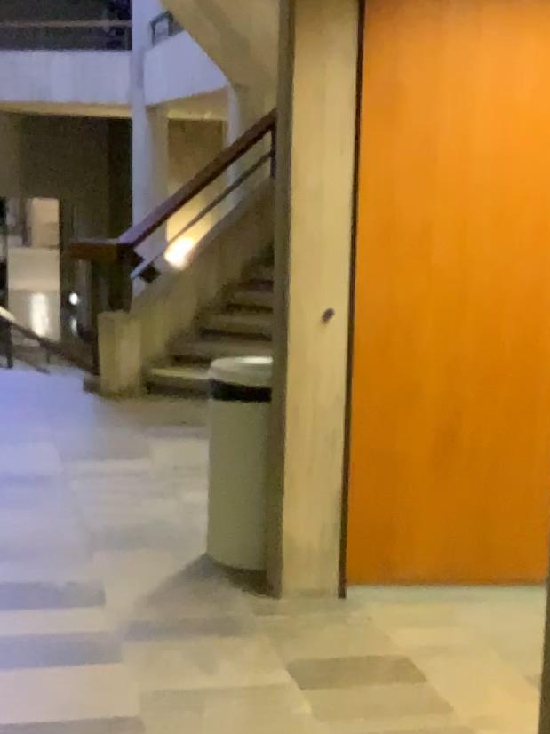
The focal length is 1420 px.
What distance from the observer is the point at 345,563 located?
188 inches

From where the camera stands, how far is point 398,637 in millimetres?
4325

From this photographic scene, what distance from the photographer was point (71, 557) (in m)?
4.98

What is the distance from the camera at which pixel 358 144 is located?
182 inches

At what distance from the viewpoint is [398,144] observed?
463 cm

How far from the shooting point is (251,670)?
4002 mm

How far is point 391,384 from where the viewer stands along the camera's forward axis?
4.74 m

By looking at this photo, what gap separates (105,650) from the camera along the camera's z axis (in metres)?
4.12

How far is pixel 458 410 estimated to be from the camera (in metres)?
4.78
